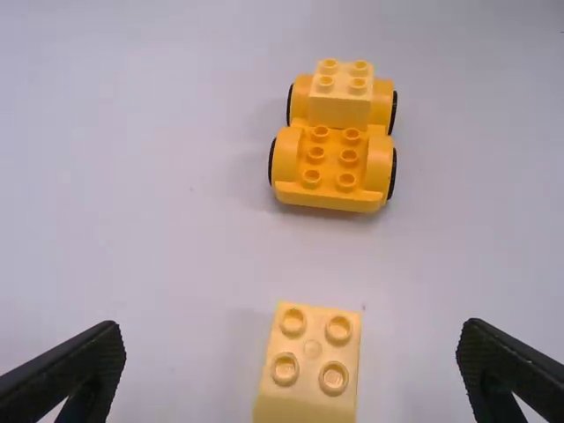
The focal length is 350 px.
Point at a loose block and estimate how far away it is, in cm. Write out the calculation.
Position in the image: (308, 408)
Endpoints: (265, 361), (358, 367)
Apparent size = √((358 − 265)² + (367 − 361)²) = 93 px
Physical size ≈ 3.1 cm
Distance = focal length × physical size ÷ apparent size = 350 × 3.1 ÷ 93 = 11.7 cm
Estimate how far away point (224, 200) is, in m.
0.185
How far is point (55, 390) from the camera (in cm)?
6.7
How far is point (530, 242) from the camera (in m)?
0.163
